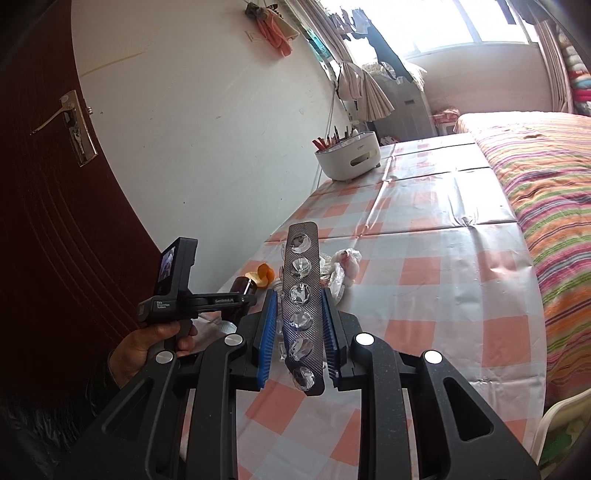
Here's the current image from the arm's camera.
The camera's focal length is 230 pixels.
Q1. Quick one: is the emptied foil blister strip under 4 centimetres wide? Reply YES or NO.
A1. YES

